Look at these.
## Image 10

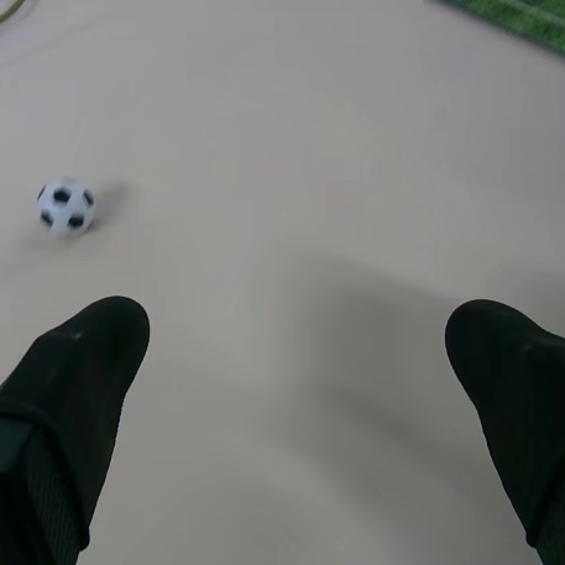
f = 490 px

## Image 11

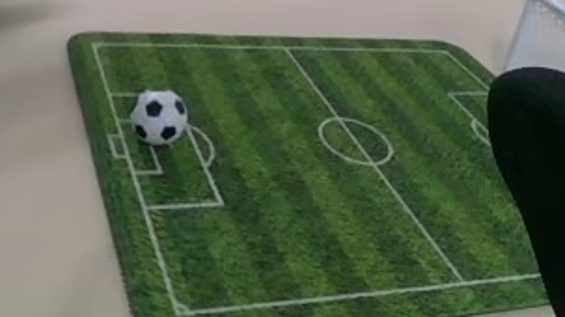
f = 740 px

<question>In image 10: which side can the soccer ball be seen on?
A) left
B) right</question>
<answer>A)</answer>
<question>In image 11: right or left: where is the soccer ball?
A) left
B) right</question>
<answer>A)</answer>
